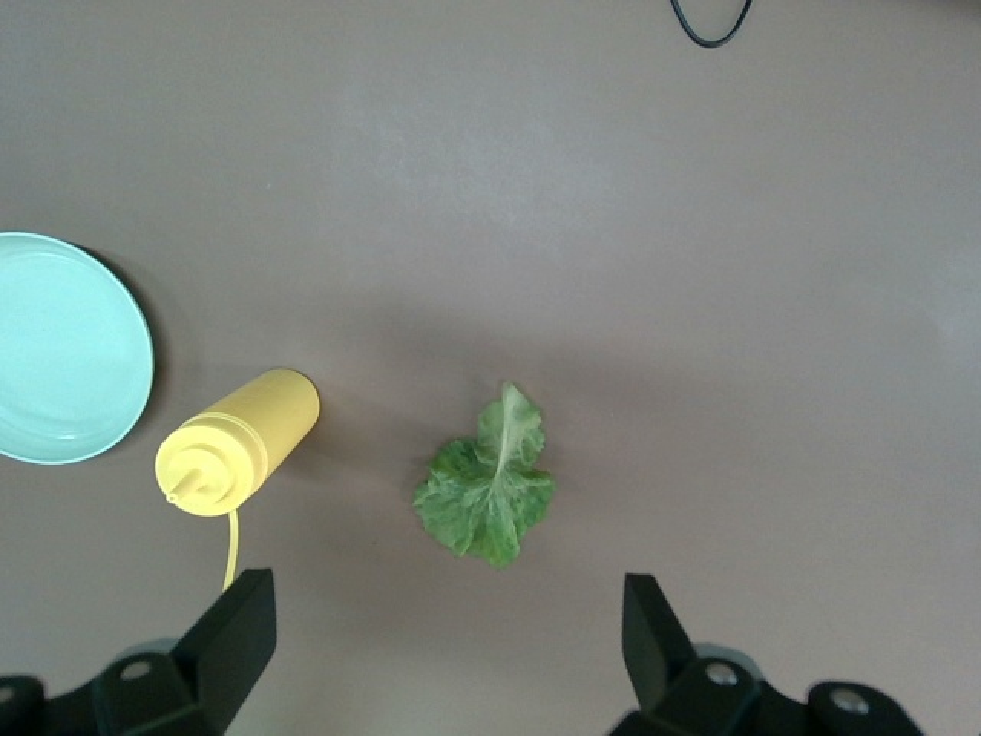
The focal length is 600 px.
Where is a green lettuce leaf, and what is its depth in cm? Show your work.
Pixel: (482, 497)
Endpoints: (446, 545), (540, 420)
Span in pixels = √((540 - 446)² + (545 - 420)²) = 156 px
Physical span ≈ 14.6 cm
Distance = focal length · physical span / span in pixels = 600 · 14.6 / 156 = 56.2 cm
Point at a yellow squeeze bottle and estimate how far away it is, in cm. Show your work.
Pixel: (223, 453)
Endpoints: (210, 408), (269, 474)
Span in pixels = √((269 - 210)² + (474 - 408)²) = 89 px
Physical span ≈ 5.9 cm
Distance = focal length · physical span / span in pixels = 600 · 5.9 / 89 = 39.8 cm
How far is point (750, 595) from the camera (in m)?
0.567
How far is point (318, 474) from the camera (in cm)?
54.5
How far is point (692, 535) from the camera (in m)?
0.554
